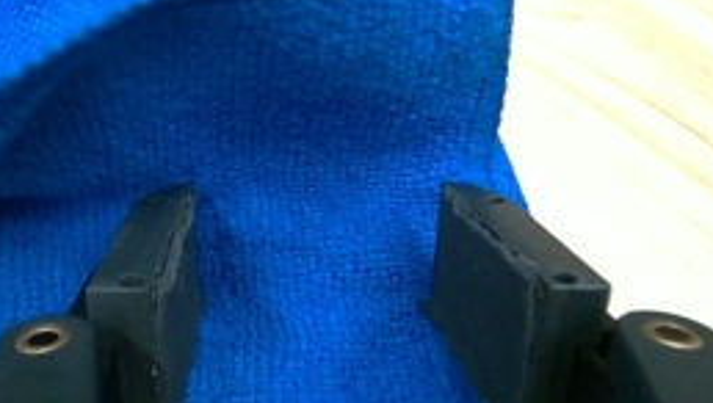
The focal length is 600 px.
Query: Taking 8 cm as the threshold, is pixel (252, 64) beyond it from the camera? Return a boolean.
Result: True
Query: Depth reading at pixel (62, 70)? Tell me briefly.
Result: About 8.7 cm from the camera.
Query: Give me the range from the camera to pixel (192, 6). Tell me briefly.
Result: Depth: 8.2 cm.
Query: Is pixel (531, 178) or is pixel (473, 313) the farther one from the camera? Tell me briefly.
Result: Pixel (531, 178) sits farther back.
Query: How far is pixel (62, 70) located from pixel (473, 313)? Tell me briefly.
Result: It's about 7.0 cm.
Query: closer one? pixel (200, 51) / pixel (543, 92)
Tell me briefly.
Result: Pixel (200, 51) sits closer.
